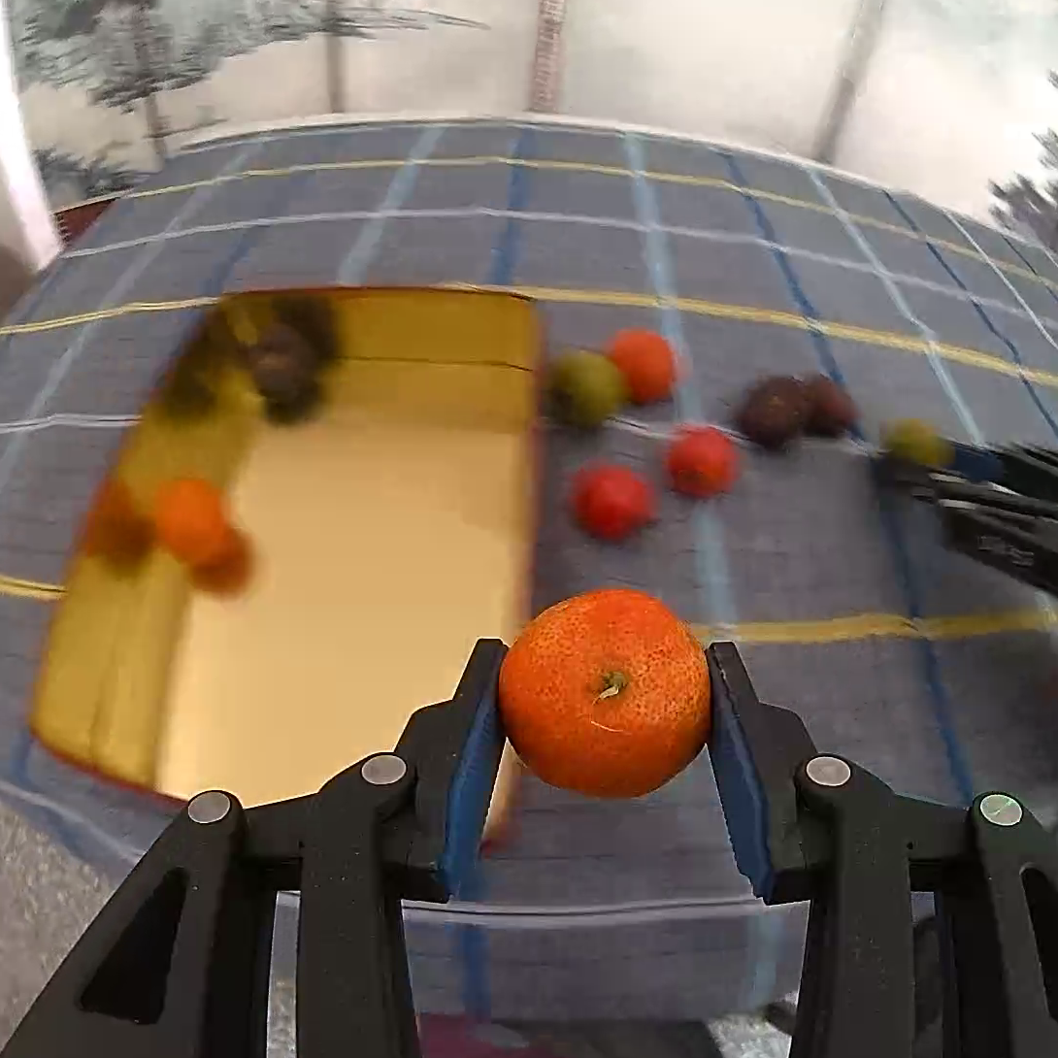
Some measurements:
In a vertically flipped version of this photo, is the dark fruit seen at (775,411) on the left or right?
right
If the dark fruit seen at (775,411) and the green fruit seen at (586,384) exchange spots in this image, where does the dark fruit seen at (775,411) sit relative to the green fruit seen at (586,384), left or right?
left
